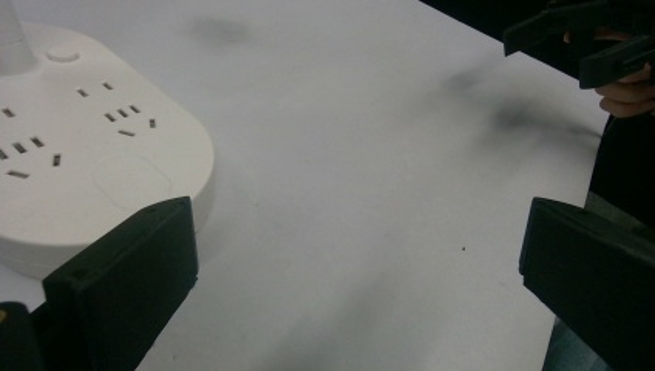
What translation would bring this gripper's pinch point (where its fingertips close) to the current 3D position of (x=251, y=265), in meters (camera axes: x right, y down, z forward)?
(-0.048, 0.032, 0.053)

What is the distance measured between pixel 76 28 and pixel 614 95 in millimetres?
455

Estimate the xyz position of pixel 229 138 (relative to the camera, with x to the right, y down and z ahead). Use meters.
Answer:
(-0.065, -0.032, 0.223)

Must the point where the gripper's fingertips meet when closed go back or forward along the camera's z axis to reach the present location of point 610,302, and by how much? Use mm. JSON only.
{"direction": "back", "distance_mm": 48}

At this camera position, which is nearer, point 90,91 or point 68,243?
point 68,243

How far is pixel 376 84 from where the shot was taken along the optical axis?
1.059 ft

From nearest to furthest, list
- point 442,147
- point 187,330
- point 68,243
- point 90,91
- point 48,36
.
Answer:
point 68,243 → point 187,330 → point 90,91 → point 48,36 → point 442,147

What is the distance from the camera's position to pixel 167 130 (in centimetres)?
17.1

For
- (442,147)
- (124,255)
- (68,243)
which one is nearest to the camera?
(124,255)

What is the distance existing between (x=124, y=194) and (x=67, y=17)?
0.22 m

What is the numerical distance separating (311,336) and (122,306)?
0.10 metres

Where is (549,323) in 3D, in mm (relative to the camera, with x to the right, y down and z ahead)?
(125, 78, 188)

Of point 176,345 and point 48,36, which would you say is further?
point 48,36

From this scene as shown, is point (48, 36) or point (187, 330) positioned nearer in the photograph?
point (187, 330)

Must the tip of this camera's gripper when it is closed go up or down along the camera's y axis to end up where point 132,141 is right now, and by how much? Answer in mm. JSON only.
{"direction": "up", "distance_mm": 29}

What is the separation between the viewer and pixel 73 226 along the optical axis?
0.12 meters

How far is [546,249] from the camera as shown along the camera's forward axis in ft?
0.26

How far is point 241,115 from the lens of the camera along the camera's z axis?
0.24 m

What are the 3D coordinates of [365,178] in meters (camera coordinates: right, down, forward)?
(0.026, -0.005, 0.231)

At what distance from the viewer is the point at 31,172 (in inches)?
5.32

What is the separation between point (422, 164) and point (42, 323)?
23.9 cm

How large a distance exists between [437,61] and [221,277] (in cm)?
35.6

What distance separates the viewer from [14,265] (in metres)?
0.13

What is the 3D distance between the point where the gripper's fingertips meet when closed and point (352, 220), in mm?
90

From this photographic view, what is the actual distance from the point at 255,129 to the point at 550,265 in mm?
197

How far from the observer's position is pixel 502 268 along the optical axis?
8.15 inches

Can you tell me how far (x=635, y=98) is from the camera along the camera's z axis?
0.948 feet
